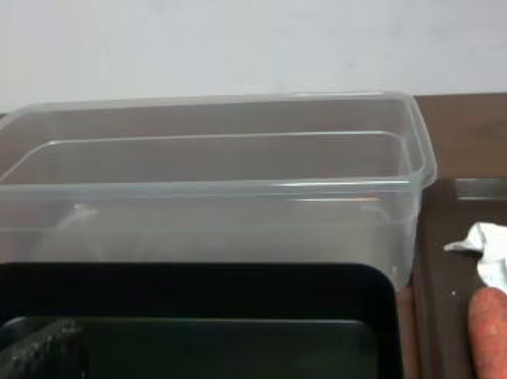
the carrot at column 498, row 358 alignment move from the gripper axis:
9.4 cm to the right, then 12.4 cm down
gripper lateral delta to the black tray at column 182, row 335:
8.6 cm to the left
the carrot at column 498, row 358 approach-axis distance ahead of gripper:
11.1 cm
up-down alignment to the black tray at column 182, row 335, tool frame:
15.3 cm down
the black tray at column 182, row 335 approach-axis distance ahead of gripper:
15.7 cm
